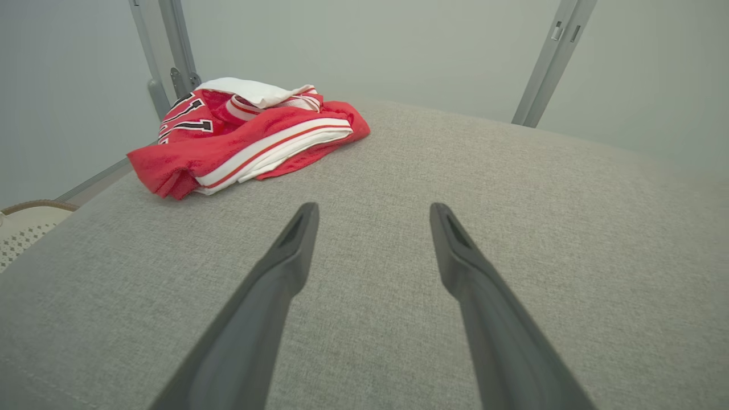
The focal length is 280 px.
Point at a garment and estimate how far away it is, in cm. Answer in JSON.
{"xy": [234, 138], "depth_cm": 25.1}
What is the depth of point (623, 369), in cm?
16.2
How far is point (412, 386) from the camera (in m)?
0.15
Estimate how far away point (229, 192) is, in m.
0.25
